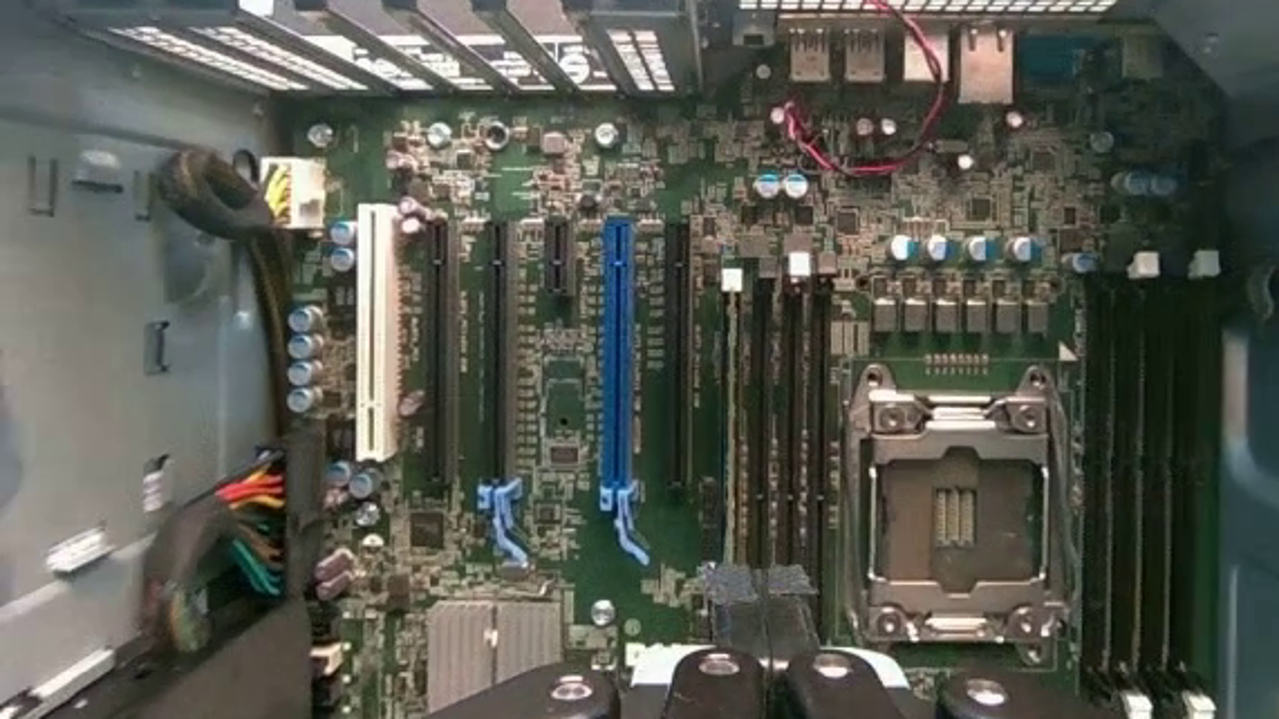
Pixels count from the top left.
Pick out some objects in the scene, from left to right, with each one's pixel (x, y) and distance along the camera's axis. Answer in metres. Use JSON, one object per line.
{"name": "multicolored wire bundle", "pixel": [256, 500], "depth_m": 0.274}
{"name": "white expansion slot", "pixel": [377, 265], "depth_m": 0.295}
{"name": "black memory slot", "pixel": [440, 431], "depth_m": 0.299}
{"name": "black memory slot", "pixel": [498, 379], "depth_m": 0.299}
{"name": "blue expansion slot", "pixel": [619, 491], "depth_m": 0.296}
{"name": "black memory slot", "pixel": [677, 267], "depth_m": 0.301}
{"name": "black memory slot", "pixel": [733, 357], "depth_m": 0.305}
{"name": "black memory slot", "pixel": [760, 339], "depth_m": 0.306}
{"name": "black memory slot", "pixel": [791, 386], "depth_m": 0.305}
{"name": "black memory slot", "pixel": [818, 433], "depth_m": 0.305}
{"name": "black memory slot", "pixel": [1098, 587], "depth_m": 0.302}
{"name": "black memory slot", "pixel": [1130, 357], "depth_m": 0.304}
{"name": "black memory slot", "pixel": [1163, 299], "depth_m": 0.303}
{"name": "black memory slot", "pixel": [1195, 440], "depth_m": 0.304}

